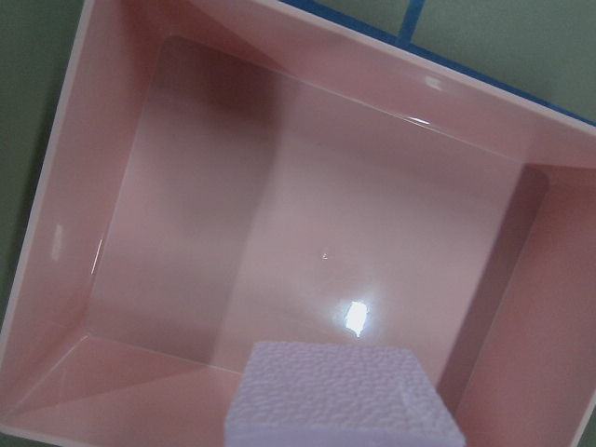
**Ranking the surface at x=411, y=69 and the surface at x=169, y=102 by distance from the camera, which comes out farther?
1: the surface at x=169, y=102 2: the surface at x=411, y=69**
1

